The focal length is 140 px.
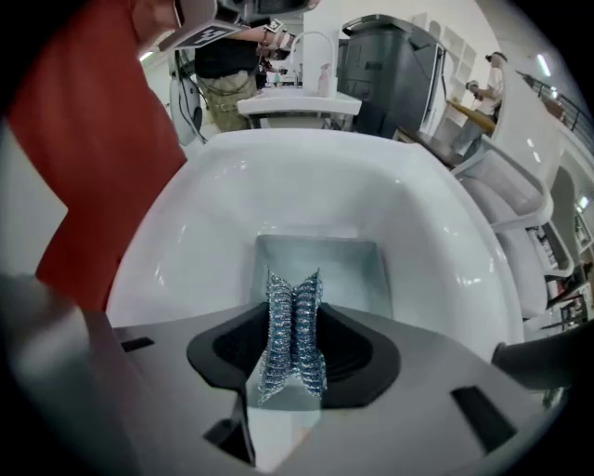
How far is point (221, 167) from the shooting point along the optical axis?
0.16 metres

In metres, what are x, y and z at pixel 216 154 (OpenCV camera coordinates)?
(-0.116, -0.115, 0.166)

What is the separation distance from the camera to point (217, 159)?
0.536ft

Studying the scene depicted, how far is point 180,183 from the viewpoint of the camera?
13.5 cm

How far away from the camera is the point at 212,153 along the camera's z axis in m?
0.17

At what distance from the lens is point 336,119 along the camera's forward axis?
1.499 ft

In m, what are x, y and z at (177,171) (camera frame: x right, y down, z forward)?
(-0.161, -0.086, 0.142)

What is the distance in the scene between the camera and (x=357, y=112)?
39.7cm

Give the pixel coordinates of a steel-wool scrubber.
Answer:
(293, 336)

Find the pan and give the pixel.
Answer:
(334, 265)

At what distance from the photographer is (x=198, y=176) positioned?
15.0 centimetres

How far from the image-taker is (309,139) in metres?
0.18
